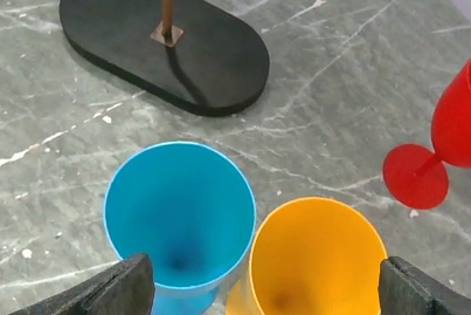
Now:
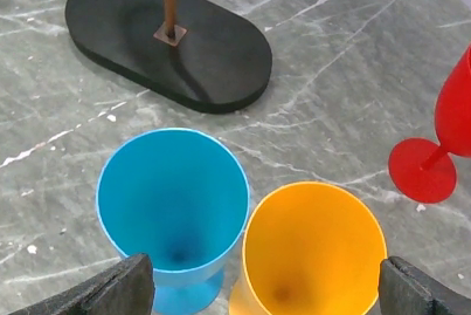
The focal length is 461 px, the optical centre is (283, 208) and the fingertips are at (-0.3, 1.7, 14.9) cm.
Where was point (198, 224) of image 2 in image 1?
[199, 233]
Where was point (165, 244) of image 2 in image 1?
[166, 251]
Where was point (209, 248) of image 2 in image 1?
[210, 257]
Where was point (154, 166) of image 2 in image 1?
[158, 178]
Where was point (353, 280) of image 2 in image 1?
[353, 290]
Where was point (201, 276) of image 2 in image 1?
[204, 290]
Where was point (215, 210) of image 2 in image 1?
[217, 219]
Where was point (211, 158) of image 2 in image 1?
[215, 171]
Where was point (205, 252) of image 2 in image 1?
[205, 260]
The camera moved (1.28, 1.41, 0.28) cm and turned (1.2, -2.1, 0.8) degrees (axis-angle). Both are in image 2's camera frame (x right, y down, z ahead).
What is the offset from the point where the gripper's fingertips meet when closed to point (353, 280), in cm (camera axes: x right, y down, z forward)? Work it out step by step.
Same point in image 1: (353, 290)
Lens distortion: small
With the camera's turn undone = (353, 290) rotated by (-1.2, 2.1, -0.8) degrees = (372, 299)
Disparity in x = 372 - 353 = 19 px
Pixels from centre = 372 - 283 = 89 px
Depth = (focal length * move right - pixels from centre * move ahead) / disparity = (461 * 1.28 - 89 * 0.28) / 19 = (590.08 - 24.92) / 19 = 565.16 / 19 = 29.7 cm
Right of the camera = (x - centre x) * depth / focal length = (353 - 283) * 29.7 / 461 = 4.5 cm
Down from the camera = (y - centre y) * depth / focal length = (280 - 208) * 29.7 / 461 = 4.6 cm
Offset = (right, down, depth) - fingertips = (4.5, 4.6, 29.7) - (-0.3, 1.7, 14.9) = (4.8, 2.9, 14.8) cm
Would closing now pinch that exact spot? no
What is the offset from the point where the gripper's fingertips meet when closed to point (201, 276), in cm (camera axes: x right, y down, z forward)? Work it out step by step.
Same point in image 1: (204, 290)
Lens distortion: small
With the camera's turn undone = (204, 290) rotated by (-1.2, 2.1, -0.8) degrees = (222, 300)
Disparity in y = 300 - 276 = 24 px
Pixels from centre = 300 - 208 = 92 px
Depth = (focal length * move down - pixels from centre * move ahead) / disparity = (461 * 1.41 - 92 * 0.28) / 24 = (650.01 - 25.76) / 24 = 624.25 / 24 = 26.0 cm
Right of the camera = (x - centre x) * depth / focal length = (201 - 283) * 26.0 / 461 = -4.6 cm
Down from the camera = (y - centre y) * depth / focal length = (276 - 208) * 26.0 / 461 = 3.8 cm
Offset = (right, down, depth) - fingertips = (-4.6, 3.8, 26.0) - (-0.3, 1.7, 14.9) = (-4.3, 2.1, 11.1) cm
Would closing now pinch that exact spot? no
